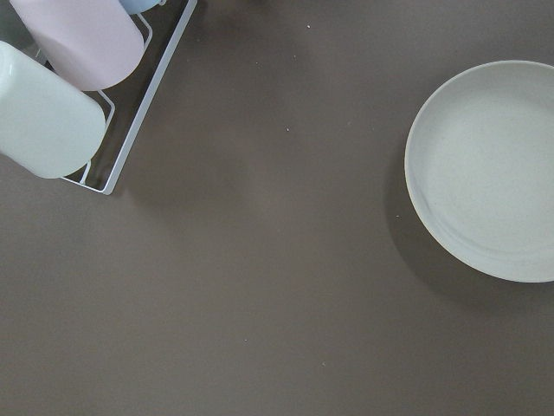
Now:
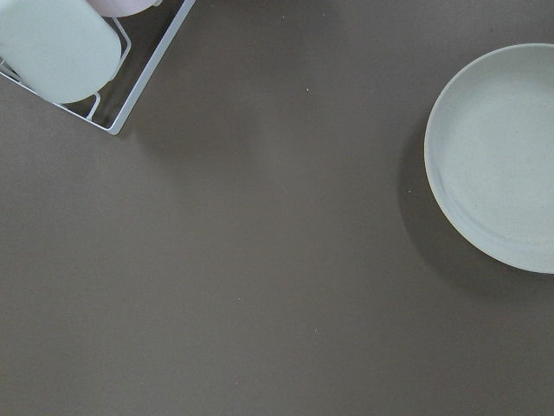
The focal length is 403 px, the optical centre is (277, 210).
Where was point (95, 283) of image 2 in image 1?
[105, 341]
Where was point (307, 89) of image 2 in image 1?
[287, 129]
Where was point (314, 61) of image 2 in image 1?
[291, 101]
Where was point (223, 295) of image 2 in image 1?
[230, 338]
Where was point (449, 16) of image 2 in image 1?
[414, 42]
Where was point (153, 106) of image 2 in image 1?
[142, 162]
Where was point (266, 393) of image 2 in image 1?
out of view
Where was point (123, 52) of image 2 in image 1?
[107, 117]
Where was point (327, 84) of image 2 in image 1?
[306, 122]
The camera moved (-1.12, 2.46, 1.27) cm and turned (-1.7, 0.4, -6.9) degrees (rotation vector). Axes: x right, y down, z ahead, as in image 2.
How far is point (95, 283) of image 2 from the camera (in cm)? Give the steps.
In image 1: (105, 341)
Lens distortion: small
Corrected for the turn = (105, 341) rotated by (1.7, -0.4, 6.9) degrees = (89, 307)
Disparity in y = 307 - 283 = 24 px
Pixels from centre = 307 - 210 = 97 px
Depth = (focal length * move down - pixels from centre * move ahead) / disparity = (403 * 2.46 - 97 * 1.27) / 24 = (991.38 - 123.19) / 24 = 868.19 / 24 = 36.2 cm
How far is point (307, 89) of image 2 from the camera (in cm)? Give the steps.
In image 1: (287, 129)
Lens distortion: small
Corrected for the turn = (287, 129) rotated by (1.7, -0.4, 6.9) degrees = (295, 118)
Disparity in y = 118 - 89 = 29 px
Pixels from centre = 118 - 210 = -92 px
Depth = (focal length * move down - pixels from centre * move ahead) / disparity = (403 * 2.46 - (-92) * 1.27) / 29 = (991.38 - (-116.84)) / 29 = 1108.22 / 29 = 38.2 cm
